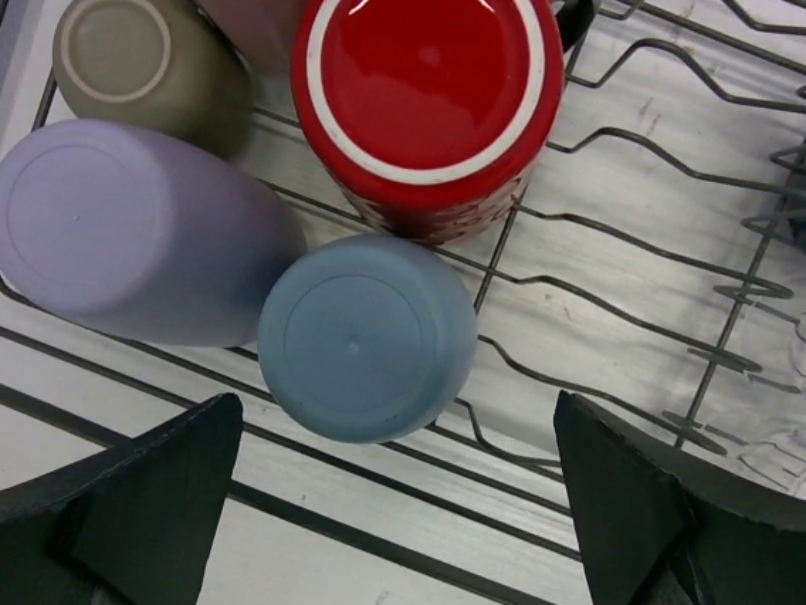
If you sort the upturned slate-blue cup seen at x=368, y=338 and the olive-brown mug seen at x=131, y=64 by negative x ascending, which is at index 0, the olive-brown mug seen at x=131, y=64 or the upturned slate-blue cup seen at x=368, y=338?
The upturned slate-blue cup

Which way should the gripper drift, right or left, to bump into the olive-brown mug seen at x=131, y=64?
Left

If the robot's leftward approach in the camera view was meant to end in line with the lavender tumbler seen at x=118, y=227, which error did it make, stopped short or overshot?
Stopped short

Using only one horizontal arrow key, which one, left or right, walks a crosshair from the upturned slate-blue cup seen at x=368, y=338 onto the lavender tumbler seen at x=118, y=227?
Left

